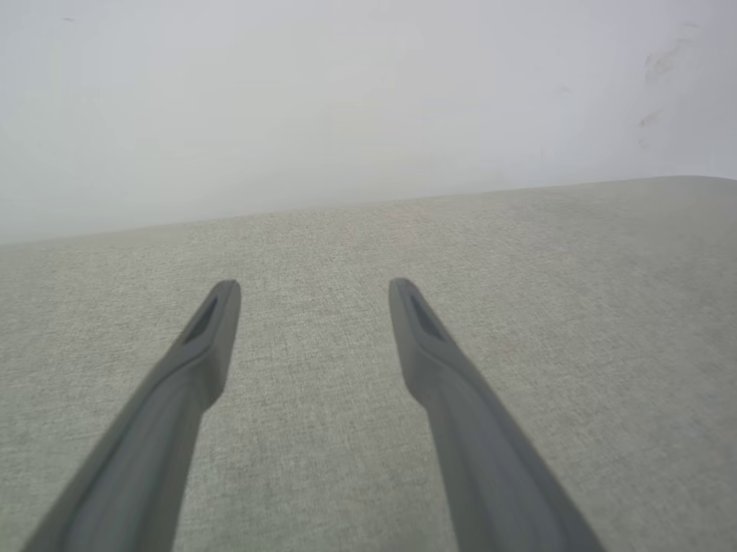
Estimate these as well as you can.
(1) The spot at pixel (717, 118) is how far from the camera?
(A) 13 in (B) 28 in
Solution: B
(2) The spot at pixel (366, 182) is how far from the camera?
(A) 23 in (B) 11 in
Solution: A
(3) The spot at pixel (477, 288) is how far from the camera?
(A) 10 in (B) 5 in
Solution: A
(4) The spot at pixel (146, 99) is how far from the camera?
(A) 17 in (B) 6 in (C) 10 in (D) 4 in
Solution: A
